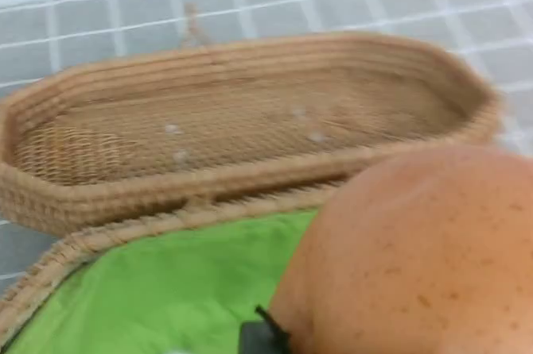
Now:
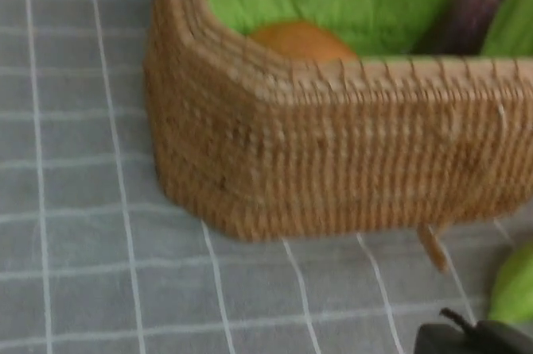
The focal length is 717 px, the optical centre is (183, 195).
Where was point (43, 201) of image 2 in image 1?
out of view
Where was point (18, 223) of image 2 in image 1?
out of view
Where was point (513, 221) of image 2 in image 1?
out of view
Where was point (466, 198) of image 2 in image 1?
out of view
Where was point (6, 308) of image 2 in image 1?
out of view
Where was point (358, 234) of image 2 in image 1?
out of view
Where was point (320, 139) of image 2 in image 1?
out of view
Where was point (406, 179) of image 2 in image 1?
out of view
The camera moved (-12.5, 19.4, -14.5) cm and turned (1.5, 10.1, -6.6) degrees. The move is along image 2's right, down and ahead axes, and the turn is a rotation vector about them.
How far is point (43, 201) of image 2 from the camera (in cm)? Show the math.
Same point in image 1: out of view, so can't triangulate
Estimated depth ≈ 42.7 cm
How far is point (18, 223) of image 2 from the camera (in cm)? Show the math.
Same point in image 1: out of view, so can't triangulate
Estimated depth ≈ 41.5 cm
